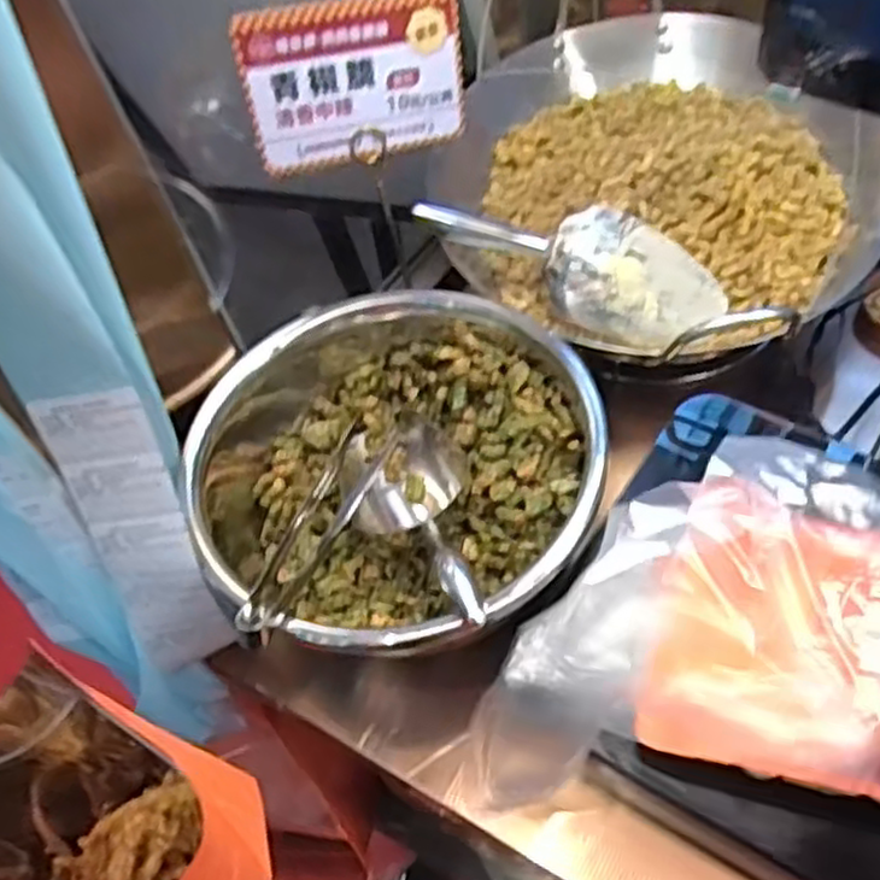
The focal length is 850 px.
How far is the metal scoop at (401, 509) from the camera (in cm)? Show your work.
Edge pixels: (443, 431), (465, 624)
Actual span ≈ 13.7 cm
Span in the image = sqrt((465 - 443)^2 + (624 - 431)^2) = 194 px
Depth = focal length * actual span / span in the image = 850 * 13.7 / 194 = 60.0 cm
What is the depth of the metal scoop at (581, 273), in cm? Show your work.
Edge pixels: (424, 201), (662, 354)
Actual span ≈ 22.5 cm
Span in the image = sqrt((662 - 424)^2 + (354 - 201)^2) = 283 px
Depth = focal length * actual span / span in the image = 850 * 22.5 / 283 = 67.6 cm
